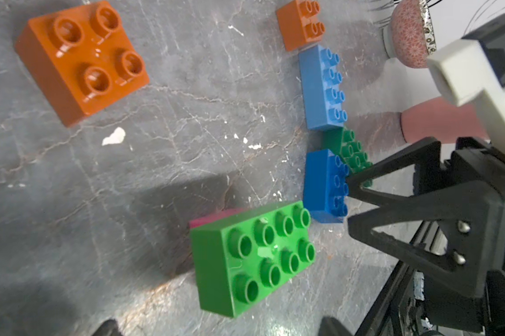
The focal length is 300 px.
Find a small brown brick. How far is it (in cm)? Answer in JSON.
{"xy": [300, 23], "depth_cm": 23.0}
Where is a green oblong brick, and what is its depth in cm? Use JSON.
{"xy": [250, 257], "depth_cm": 11.9}
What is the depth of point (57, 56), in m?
0.095
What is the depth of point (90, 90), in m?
0.097
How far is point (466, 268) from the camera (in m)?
0.179
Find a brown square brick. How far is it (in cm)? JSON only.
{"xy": [82, 61], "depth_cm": 10.1}
